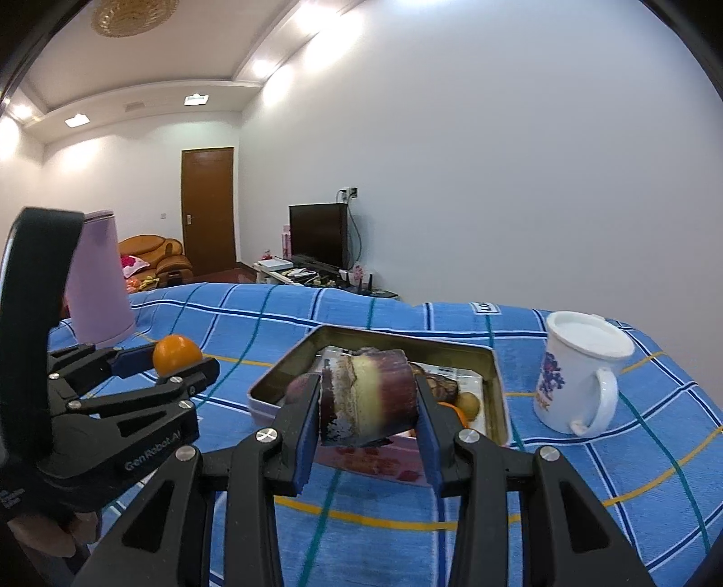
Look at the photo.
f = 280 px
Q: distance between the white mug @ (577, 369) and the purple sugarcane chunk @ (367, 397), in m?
0.20 m.

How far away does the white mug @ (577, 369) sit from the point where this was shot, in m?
0.18 m.

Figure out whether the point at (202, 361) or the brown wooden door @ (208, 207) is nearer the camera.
The point at (202, 361).

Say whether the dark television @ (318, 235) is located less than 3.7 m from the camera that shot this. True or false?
True.

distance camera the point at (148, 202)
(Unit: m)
2.96 m.

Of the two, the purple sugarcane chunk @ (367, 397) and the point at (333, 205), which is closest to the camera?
The purple sugarcane chunk @ (367, 397).

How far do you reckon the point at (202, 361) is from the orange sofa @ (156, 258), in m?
3.81 m.

